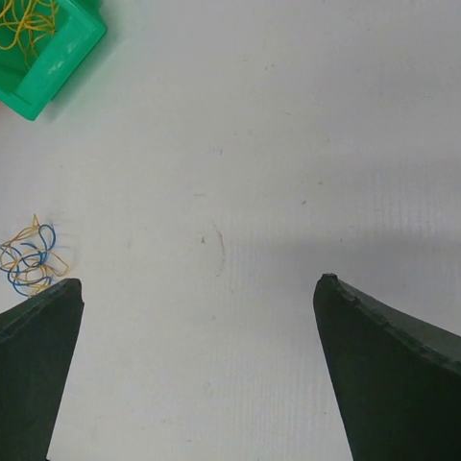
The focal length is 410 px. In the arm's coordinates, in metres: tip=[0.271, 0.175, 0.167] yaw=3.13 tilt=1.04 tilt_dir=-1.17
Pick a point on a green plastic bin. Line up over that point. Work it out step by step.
Green plastic bin: at (23, 85)
Spot straight below the gripper: (320, 259)
Gap right in the picture ≈ -0.259 m
Gap up in the picture ≈ 0.156 m
Picture right, in the arm's axes = (cos(yaw), sin(yaw)) = (cos(3.13), sin(3.13)) = (-1.000, 0.012)
Picture up, in the arm's axes = (-sin(yaw), cos(yaw)) = (-0.012, -1.000)
Move = gap right · picture right + gap up · picture up = -0.259 · (-1.000, 0.012) + 0.156 · (-0.012, -1.000) = (0.257, -0.159) m
Goal = tip + move = (0.271, 0.175) + (0.257, -0.159) = (0.528, 0.016) m
Distance to move = √(0.257² + (-0.159)²) = 0.302 m
Lined up before the move (within 0.02 m)? 0.302 ≥ 0.02, so no
